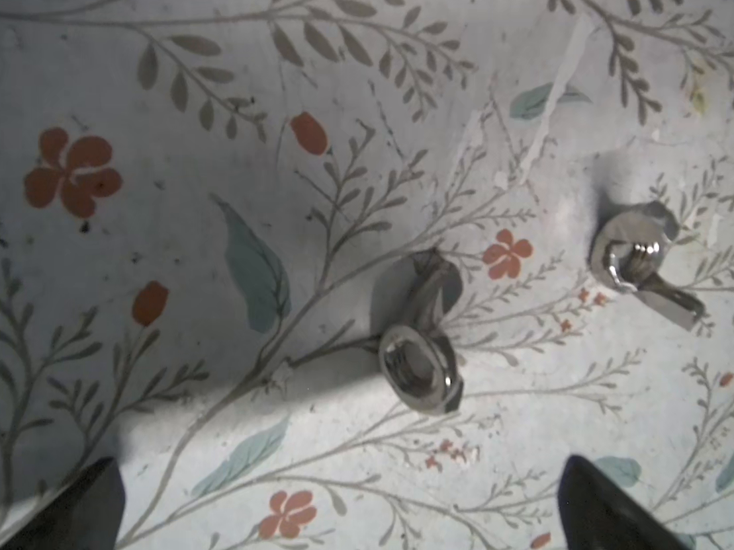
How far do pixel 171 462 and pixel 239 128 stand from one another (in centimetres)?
7.6

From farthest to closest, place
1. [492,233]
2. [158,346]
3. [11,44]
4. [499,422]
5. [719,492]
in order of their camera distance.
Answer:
[719,492], [499,422], [492,233], [158,346], [11,44]

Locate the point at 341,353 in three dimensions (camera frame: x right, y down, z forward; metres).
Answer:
(-0.007, 0.018, 0.116)

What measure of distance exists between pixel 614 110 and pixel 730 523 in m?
0.179

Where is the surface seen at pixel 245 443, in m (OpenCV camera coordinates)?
(-0.031, 0.039, 0.114)

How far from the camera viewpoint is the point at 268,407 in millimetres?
114

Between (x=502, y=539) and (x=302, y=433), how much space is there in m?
0.084

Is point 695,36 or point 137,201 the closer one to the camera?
point 137,201

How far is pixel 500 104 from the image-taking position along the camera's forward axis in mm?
110

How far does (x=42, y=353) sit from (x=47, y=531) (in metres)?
0.034

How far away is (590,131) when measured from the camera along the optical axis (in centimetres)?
12.1

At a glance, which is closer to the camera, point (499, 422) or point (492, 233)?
point (492, 233)

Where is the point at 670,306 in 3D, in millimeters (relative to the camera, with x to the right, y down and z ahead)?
(83, 7, 130)

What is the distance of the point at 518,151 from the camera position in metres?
0.115

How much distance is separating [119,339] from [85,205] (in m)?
0.028

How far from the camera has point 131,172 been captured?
0.283 feet

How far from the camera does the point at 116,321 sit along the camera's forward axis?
94mm

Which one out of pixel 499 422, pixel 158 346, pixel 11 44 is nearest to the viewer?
pixel 11 44

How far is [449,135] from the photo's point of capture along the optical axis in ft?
0.353

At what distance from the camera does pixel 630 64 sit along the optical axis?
119 mm

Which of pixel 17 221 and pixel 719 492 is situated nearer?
pixel 17 221

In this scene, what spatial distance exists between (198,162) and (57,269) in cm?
3.5

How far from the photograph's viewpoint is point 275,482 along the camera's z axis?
12.1 centimetres
